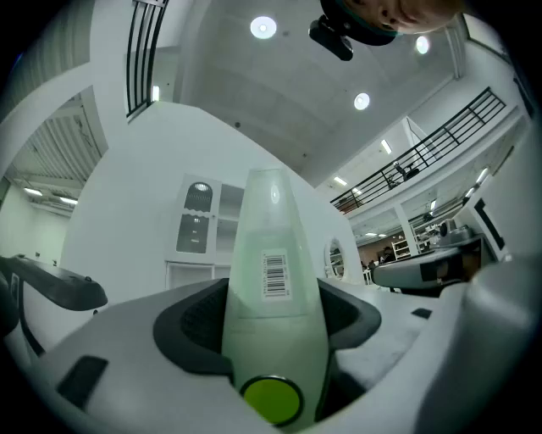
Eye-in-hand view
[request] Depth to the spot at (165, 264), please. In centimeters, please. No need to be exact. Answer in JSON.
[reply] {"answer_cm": 59}
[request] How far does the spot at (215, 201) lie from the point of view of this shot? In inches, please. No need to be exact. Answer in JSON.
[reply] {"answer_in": 35}
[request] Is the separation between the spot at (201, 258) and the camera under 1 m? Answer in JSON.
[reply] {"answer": true}
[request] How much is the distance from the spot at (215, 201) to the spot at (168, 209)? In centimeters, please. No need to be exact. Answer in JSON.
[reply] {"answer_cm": 40}
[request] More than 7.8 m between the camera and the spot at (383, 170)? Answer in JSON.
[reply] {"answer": false}
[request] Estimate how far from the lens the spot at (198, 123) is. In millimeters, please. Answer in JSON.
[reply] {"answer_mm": 1482}
